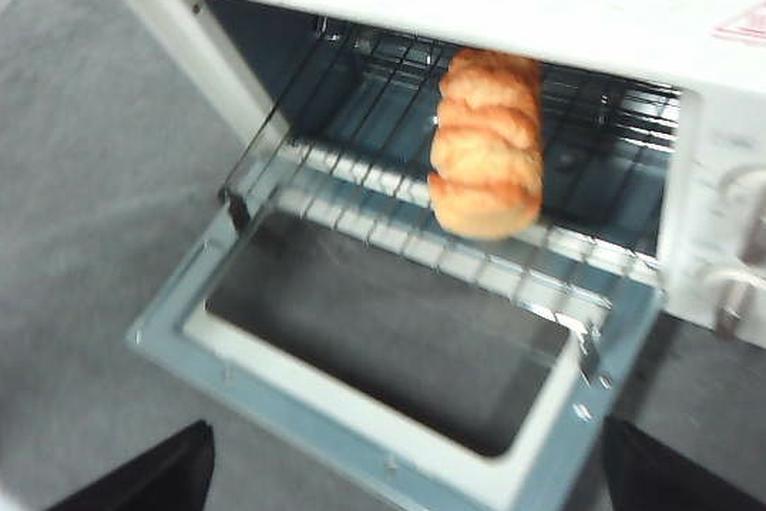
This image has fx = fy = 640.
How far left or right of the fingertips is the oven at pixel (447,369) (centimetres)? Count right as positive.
2.5
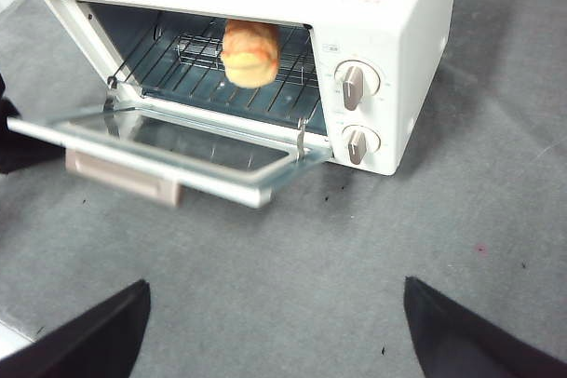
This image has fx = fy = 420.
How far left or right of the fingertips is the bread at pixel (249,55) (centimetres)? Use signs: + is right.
-2.5
